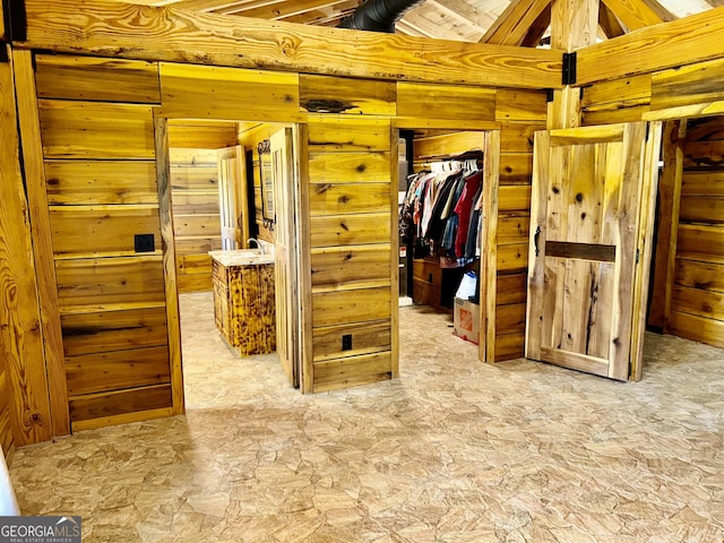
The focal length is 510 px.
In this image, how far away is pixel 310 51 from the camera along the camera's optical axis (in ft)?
10.6

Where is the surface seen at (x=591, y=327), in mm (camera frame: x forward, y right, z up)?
(3895, 1741, -425)

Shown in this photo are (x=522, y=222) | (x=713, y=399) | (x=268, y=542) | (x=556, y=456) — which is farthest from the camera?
(x=522, y=222)

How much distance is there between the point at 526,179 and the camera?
4.08 metres

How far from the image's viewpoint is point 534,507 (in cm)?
234

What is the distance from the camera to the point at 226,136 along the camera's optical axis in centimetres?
693

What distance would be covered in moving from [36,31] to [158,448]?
7.57ft

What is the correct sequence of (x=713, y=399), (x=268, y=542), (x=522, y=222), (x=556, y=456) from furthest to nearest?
(x=522, y=222) → (x=713, y=399) → (x=556, y=456) → (x=268, y=542)

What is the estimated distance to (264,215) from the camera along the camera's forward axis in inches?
217

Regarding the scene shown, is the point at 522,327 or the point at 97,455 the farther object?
the point at 522,327

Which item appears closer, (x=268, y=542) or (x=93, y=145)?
(x=268, y=542)

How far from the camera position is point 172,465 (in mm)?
2703

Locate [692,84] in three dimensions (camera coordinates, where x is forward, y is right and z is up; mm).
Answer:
(3299, 2130, 1205)

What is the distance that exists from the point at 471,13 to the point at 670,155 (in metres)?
2.35

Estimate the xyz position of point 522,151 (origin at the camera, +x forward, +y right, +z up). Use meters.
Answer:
(4.02, 1.25, 0.94)

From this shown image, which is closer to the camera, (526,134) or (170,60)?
(170,60)

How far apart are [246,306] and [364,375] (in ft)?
4.22

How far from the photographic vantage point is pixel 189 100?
304 cm

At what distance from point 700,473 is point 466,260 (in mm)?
2696

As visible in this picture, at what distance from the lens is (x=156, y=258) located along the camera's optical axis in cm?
311

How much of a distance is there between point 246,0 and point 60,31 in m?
1.51

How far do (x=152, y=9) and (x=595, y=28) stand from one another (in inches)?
126

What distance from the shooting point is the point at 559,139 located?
388cm
